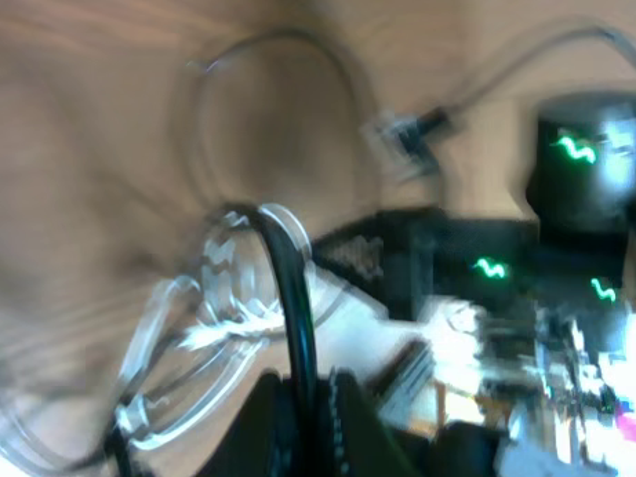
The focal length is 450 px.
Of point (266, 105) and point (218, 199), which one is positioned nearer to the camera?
point (218, 199)

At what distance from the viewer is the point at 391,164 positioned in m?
0.587

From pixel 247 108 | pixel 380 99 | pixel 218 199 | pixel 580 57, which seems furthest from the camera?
pixel 580 57

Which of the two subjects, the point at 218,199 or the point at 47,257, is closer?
the point at 47,257

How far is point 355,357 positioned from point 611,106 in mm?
384

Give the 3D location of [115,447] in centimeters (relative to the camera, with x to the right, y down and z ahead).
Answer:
(-12.8, 13.1, 27.7)

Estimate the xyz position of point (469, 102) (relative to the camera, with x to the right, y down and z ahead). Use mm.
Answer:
(291, -261, 864)

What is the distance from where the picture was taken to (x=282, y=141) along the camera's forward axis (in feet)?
1.321

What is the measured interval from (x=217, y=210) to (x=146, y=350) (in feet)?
0.372

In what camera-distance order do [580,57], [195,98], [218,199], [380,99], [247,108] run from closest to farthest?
1. [195,98]
2. [218,199]
3. [247,108]
4. [380,99]
5. [580,57]

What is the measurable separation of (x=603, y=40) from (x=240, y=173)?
0.690m

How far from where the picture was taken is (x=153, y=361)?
0.300 meters

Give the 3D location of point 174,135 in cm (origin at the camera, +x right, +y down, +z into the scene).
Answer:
(-9.9, -7.1, 30.8)

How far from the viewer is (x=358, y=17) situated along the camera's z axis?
0.508m

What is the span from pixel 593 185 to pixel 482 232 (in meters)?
0.069

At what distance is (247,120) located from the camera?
0.365m

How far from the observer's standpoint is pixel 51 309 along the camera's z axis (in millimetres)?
244

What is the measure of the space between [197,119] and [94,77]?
0.078 meters

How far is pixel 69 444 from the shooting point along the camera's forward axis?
254 mm

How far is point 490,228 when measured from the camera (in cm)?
27.4

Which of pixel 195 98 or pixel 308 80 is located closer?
pixel 195 98

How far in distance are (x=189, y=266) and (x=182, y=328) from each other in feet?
0.146

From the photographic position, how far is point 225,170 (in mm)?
348
